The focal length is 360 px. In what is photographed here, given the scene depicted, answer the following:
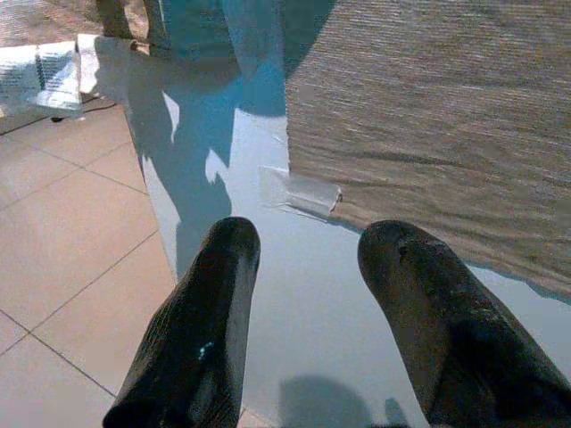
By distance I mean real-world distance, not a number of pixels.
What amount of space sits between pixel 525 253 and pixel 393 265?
0.590 feet

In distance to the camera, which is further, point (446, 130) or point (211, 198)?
point (211, 198)

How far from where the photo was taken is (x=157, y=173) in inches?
16.36

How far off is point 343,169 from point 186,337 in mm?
216

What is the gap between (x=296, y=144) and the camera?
27.4 centimetres

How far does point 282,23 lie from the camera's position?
0.220 meters

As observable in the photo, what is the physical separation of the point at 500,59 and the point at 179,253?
0.435 m

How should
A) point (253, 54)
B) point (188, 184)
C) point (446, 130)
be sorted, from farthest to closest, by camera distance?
point (188, 184)
point (253, 54)
point (446, 130)

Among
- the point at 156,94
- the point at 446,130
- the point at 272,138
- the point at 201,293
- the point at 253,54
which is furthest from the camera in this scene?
the point at 156,94

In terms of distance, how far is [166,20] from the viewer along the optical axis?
0.249 m

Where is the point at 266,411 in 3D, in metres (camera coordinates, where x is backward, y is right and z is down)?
(-0.673, -0.038, 0.377)

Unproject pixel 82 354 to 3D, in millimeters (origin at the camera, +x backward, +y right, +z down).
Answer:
(-785, -447, 316)

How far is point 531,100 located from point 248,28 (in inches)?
6.62

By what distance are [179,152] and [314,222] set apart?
0.529 ft

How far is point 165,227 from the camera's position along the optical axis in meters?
0.479

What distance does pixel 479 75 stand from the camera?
6.76 inches

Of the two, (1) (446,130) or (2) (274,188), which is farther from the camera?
(2) (274,188)

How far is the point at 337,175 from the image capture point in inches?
10.55

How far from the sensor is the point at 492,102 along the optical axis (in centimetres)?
17.6

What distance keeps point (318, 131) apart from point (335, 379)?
13.46 inches

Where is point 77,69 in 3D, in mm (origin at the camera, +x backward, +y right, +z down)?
(-312, -183, -124)

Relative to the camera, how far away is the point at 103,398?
71.6 cm

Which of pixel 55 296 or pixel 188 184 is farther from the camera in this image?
pixel 55 296
